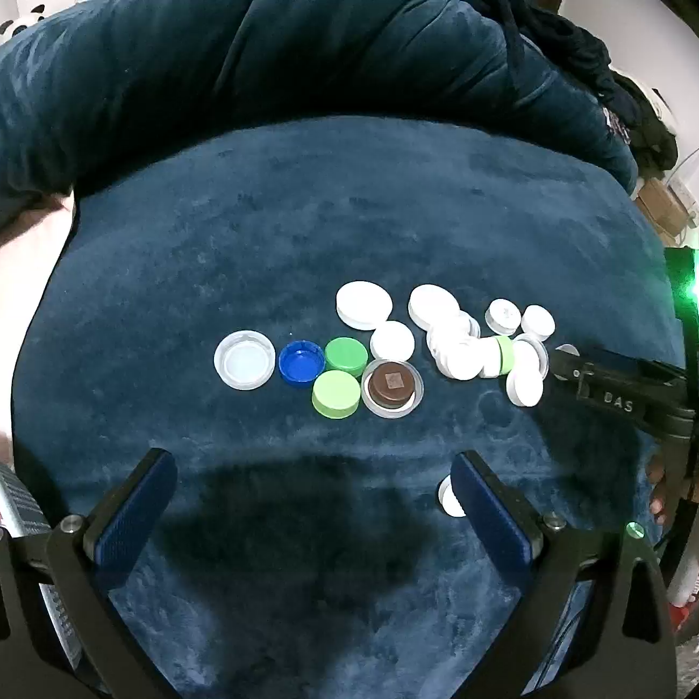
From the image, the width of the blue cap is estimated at 31 millimetres.
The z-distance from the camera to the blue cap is 213 millimetres.
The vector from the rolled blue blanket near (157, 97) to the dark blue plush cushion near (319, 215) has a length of 247 millimetres.
